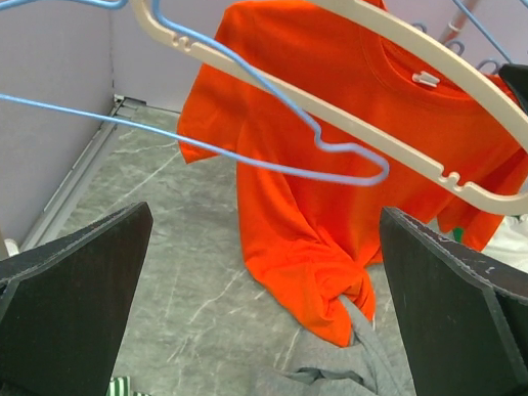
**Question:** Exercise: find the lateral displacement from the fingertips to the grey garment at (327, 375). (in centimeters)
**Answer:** 6.5 to the right

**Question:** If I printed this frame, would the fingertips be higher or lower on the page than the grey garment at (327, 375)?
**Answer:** higher

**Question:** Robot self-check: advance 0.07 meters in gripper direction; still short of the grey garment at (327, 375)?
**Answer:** no

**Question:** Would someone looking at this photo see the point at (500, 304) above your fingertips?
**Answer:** no

